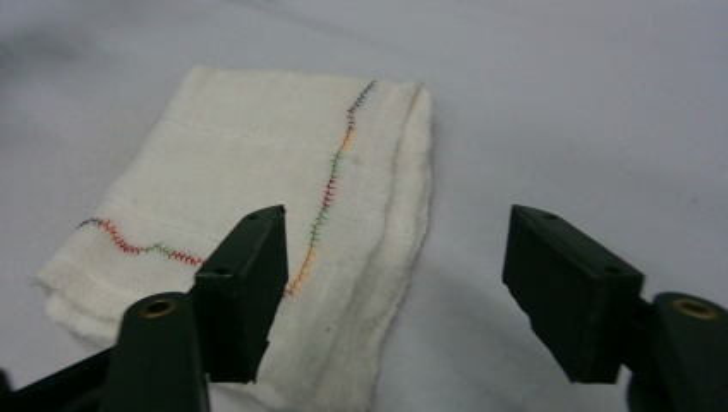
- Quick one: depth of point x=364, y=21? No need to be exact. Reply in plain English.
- About 24 centimeters from the camera.
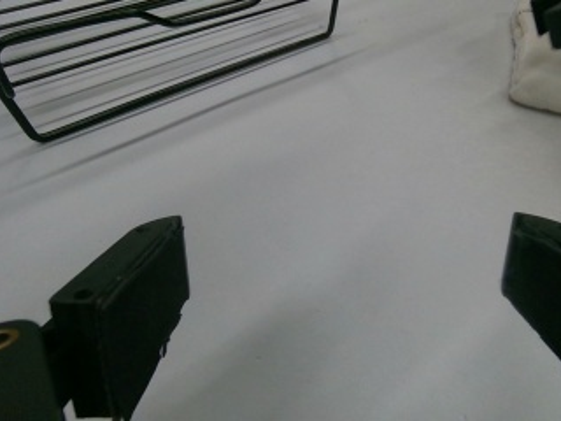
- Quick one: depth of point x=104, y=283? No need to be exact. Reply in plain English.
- About 7 centimeters from the camera.
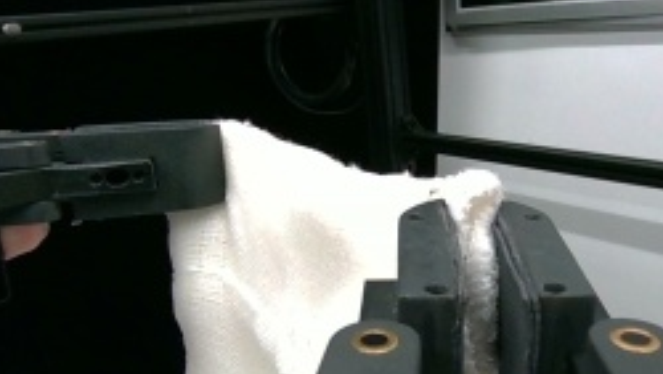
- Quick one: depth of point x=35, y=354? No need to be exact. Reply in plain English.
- About 126 centimeters from the camera.
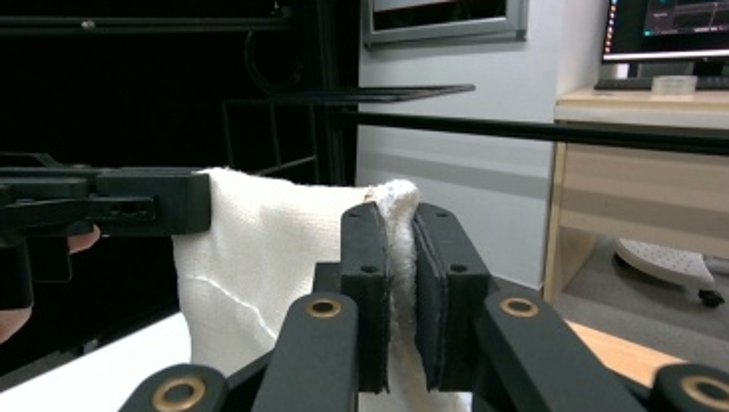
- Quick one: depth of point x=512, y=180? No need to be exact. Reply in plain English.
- About 148 centimeters from the camera.
